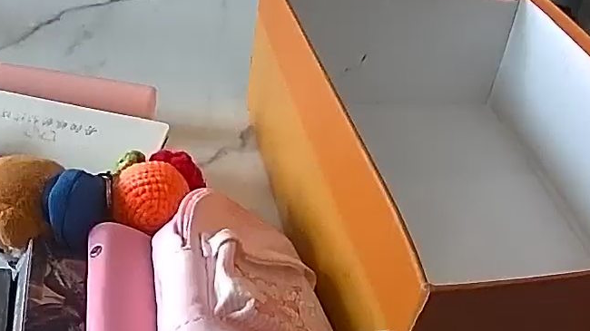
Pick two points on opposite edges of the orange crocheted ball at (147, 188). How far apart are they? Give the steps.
Real span ~ 3.8 cm
Opposite edges: (124, 224), (166, 162)
Span in the image = sqrt((166 - 124)**2 + (224 - 162)**2) = 75 px
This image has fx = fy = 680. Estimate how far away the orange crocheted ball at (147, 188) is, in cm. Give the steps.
Depth = focal length * real span / span in the image = 680 * 3.8 / 75 = 34.5 cm
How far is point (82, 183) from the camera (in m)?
0.329
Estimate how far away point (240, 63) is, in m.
0.550
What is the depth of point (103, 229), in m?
0.322
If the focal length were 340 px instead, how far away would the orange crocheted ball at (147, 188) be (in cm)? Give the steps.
Depth = focal length * real span / span in the image = 340 * 3.8 / 75 = 17.2 cm
